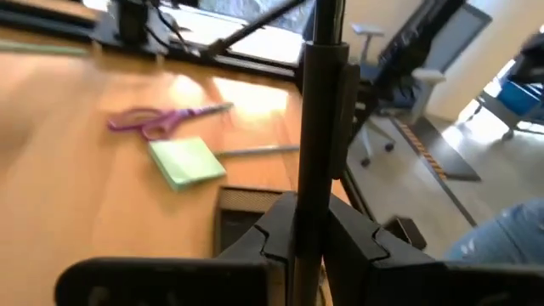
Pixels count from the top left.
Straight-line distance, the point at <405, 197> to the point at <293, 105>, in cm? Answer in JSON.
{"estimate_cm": 155.7}

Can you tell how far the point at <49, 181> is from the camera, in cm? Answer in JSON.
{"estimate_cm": 29.4}

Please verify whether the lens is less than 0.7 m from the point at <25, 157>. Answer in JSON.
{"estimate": true}

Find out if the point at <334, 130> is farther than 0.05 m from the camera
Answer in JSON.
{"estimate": true}

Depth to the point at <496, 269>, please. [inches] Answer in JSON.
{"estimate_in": 1.4}

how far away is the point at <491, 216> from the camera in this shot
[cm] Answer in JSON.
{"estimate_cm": 199.0}

